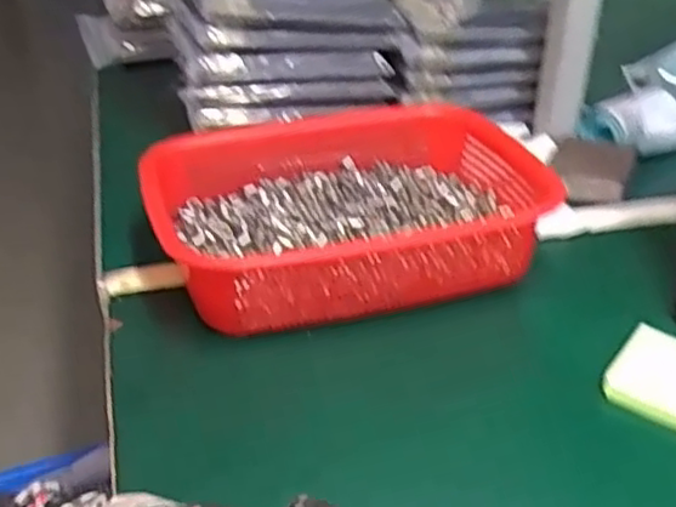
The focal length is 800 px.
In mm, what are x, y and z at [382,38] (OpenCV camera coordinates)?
(43, -205, 764)

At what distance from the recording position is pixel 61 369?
241.2 cm

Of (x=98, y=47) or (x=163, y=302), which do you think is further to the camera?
(x=98, y=47)

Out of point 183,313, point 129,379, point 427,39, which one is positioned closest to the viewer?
point 129,379

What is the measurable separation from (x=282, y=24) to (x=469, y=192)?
0.780ft

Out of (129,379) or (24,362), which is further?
(24,362)

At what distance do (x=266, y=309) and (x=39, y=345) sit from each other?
206.6 centimetres

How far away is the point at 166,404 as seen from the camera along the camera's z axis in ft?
1.745

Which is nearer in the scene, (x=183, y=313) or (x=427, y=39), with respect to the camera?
(x=183, y=313)

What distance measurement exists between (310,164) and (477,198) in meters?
0.145

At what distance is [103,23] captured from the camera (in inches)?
46.98

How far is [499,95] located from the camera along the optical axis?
80.3 cm

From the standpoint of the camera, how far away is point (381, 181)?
0.667 meters

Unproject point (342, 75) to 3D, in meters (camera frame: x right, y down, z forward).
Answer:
(0.005, -0.169, 0.762)

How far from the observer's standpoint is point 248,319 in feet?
1.765

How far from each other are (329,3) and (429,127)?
0.174 m

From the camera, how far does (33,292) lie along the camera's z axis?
2.367 m

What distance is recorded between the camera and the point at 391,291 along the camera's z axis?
1.804 feet

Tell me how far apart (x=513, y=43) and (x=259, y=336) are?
40.8 centimetres

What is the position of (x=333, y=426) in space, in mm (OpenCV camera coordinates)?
(-3, 118, 548)

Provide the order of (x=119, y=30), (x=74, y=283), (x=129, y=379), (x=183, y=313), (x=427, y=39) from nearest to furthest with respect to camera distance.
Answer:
1. (x=129, y=379)
2. (x=183, y=313)
3. (x=427, y=39)
4. (x=119, y=30)
5. (x=74, y=283)

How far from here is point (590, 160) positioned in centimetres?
74.7

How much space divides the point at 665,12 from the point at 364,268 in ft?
4.436
